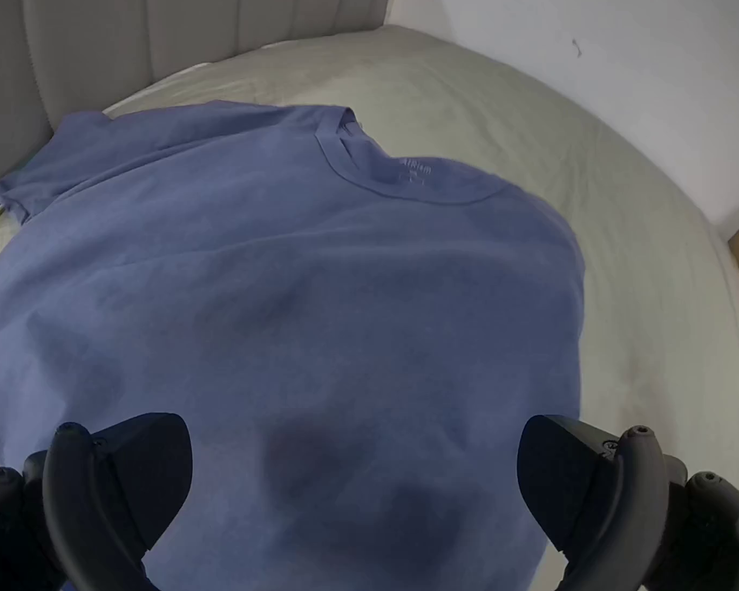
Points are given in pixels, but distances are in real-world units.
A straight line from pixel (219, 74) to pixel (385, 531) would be 49.2 centimetres long.
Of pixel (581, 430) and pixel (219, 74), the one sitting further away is pixel (219, 74).
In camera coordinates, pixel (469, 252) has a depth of 20.4 centimetres.
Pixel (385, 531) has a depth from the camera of 11.0 centimetres.
